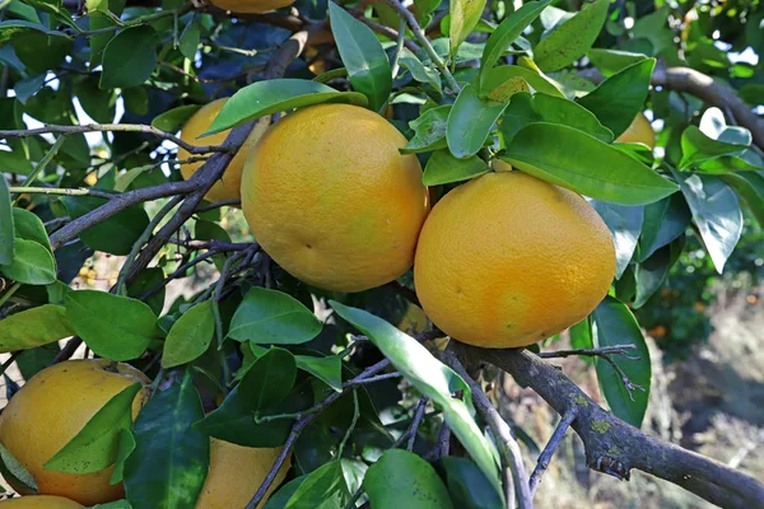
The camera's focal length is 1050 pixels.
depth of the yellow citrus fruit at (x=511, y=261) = 56 centimeters
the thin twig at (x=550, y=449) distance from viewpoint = 52 centimeters
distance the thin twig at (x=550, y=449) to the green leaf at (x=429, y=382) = 8 centimeters
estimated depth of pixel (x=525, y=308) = 57 centimeters
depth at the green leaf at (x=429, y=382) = 47 centimeters
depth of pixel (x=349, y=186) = 58 centimeters
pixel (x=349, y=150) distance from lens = 58 centimeters
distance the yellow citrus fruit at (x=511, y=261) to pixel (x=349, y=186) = 10 centimeters
